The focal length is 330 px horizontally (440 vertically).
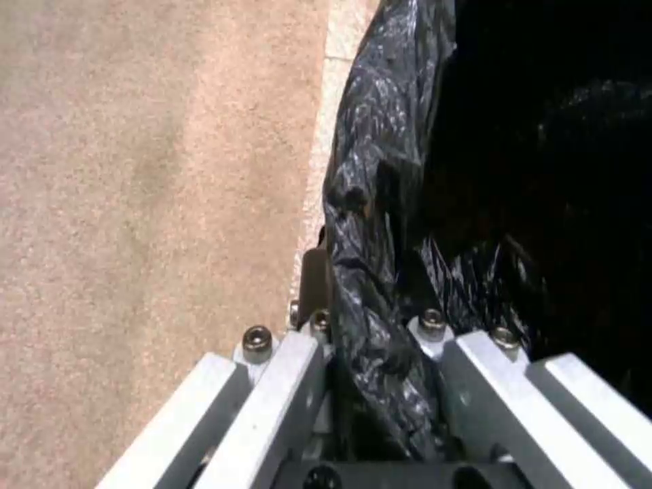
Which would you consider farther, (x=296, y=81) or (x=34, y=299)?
(x=296, y=81)

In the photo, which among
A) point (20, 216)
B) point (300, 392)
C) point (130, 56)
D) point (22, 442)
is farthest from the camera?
point (130, 56)

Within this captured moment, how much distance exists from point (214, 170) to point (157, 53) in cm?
12.7

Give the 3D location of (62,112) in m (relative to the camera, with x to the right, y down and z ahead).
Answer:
(-0.274, -0.101, 0.339)

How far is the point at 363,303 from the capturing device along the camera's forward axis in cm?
9.5

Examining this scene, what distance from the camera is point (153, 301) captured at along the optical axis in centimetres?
30.9

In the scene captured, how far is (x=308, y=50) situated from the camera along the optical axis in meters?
0.401

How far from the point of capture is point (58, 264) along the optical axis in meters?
0.305

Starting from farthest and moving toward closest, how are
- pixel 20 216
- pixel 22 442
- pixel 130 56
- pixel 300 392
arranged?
pixel 130 56 > pixel 20 216 > pixel 22 442 > pixel 300 392

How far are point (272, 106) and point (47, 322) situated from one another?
0.269 m

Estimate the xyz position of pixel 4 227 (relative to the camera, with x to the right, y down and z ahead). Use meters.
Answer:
(-0.302, -0.009, 0.306)

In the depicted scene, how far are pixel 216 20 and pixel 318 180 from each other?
192 mm

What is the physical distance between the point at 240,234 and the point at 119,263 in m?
0.115

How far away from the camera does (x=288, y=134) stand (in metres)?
0.374

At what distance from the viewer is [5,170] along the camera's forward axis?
319mm

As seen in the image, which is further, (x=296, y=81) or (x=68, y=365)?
(x=296, y=81)

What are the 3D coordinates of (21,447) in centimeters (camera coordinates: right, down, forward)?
(-25.4, 12.9, 27.1)

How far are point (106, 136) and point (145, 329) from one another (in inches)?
6.29

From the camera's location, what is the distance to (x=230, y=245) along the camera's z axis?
334 mm

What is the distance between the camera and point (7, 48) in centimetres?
34.8

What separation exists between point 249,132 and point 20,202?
22.5 centimetres

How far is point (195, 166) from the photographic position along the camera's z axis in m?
0.349
